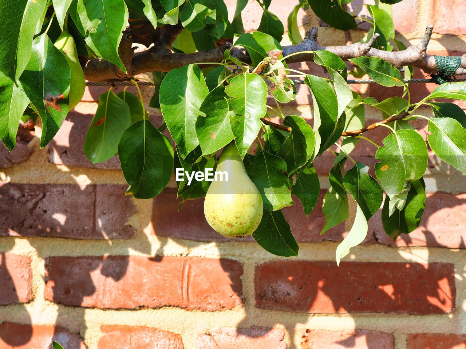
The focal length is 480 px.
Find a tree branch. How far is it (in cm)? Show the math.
Pixel: (347, 132)
Endpoints: (266, 124), (409, 114)
Size in the image = √((409 − 266)² + (124 − 114)²) = 143 px
Physical size ≈ 13.2 cm
Distance = focal length × physical size ÷ size in the image = 480 × 13.2 ÷ 143 = 44.3 cm
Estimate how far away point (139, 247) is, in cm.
61.0
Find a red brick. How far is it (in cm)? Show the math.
Pixel: (362, 287)
Endpoints: (256, 285), (454, 288)
Size in the image = √((454 − 256)² + (288 − 285)²) = 198 px
Physical size ≈ 24.8 cm
Distance = focal length × physical size ÷ size in the image = 480 × 24.8 ÷ 198 = 60.1 cm
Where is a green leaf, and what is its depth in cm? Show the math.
Pixel: (47, 85)
Endpoints: (43, 33), (51, 139)
Size in the image = √((51 − 43)² + (139 − 33)²) = 106 px
Physical size ≈ 8.3 cm
Distance = focal length × physical size ÷ size in the image = 480 × 8.3 ÷ 106 = 37.6 cm
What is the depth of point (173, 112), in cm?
38.0
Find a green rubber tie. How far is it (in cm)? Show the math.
Pixel: (445, 68)
Endpoints: (434, 82), (454, 56)
Size in the image = √((454 − 434)² + (82 − 56)²) = 33 px
Physical size ≈ 3.4 cm
Distance = focal length × physical size ÷ size in the image = 480 × 3.4 ÷ 33 = 49.5 cm
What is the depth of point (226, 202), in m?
0.385
